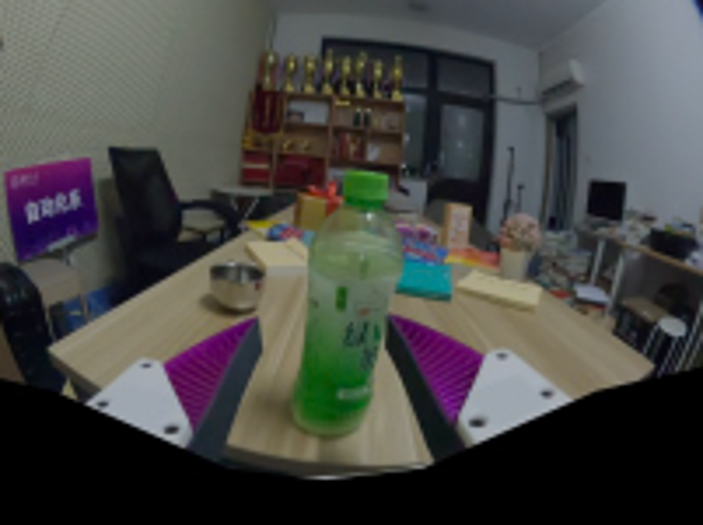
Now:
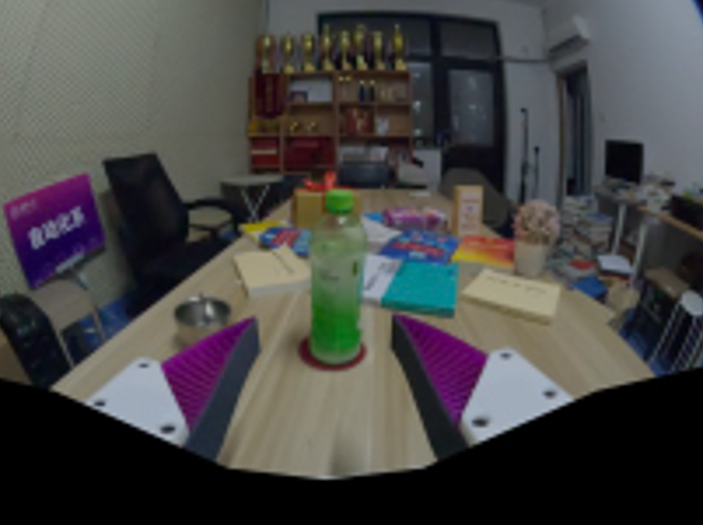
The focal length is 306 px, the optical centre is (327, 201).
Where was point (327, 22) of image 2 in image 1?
[330, 47]
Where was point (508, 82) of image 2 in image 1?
[499, 120]
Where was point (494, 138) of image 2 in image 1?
[480, 174]
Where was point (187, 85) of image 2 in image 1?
[192, 89]
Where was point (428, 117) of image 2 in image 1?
[417, 149]
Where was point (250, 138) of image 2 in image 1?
[244, 150]
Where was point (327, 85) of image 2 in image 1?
[323, 108]
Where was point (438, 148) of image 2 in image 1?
[425, 179]
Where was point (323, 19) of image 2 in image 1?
[327, 43]
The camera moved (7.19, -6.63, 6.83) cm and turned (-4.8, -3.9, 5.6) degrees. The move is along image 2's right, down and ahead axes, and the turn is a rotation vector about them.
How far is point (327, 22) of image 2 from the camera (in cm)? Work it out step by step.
In image 1: (330, 47)
Lens distortion: too large to triangulate
Depth ≈ 317.2 cm
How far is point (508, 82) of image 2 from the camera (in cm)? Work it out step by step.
In image 1: (499, 120)
Lens distortion: too large to triangulate
Depth ≈ 306.8 cm
